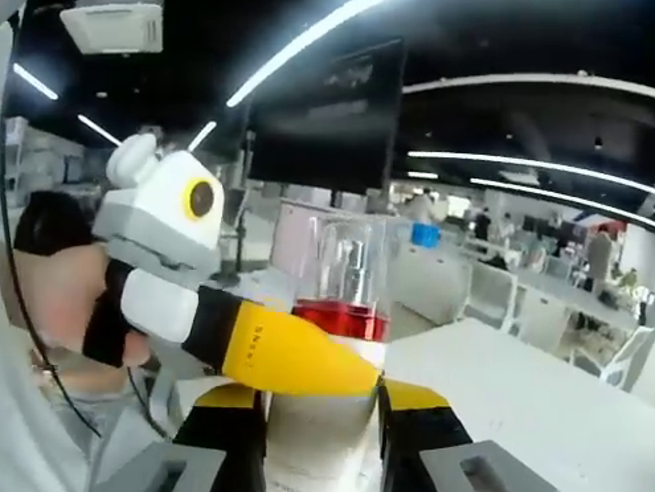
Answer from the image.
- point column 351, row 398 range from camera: 0.1 m.
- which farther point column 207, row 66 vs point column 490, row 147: Point column 490, row 147.
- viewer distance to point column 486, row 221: 4.6 m.
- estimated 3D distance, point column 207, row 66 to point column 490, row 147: 4.2 m.
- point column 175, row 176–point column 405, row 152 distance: 5.4 m.
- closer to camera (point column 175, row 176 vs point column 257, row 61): Point column 175, row 176.
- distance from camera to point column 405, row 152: 5.0 m.
